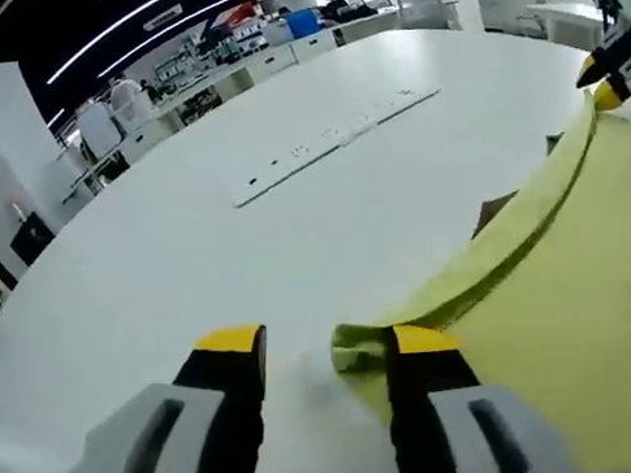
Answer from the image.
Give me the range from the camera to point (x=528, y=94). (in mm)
224 mm
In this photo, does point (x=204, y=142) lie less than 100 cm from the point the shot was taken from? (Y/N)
Y
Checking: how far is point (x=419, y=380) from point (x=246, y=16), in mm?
7007 mm
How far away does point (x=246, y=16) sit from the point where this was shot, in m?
4.650 m
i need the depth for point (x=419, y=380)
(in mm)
71 mm
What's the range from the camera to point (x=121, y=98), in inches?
113.3 in
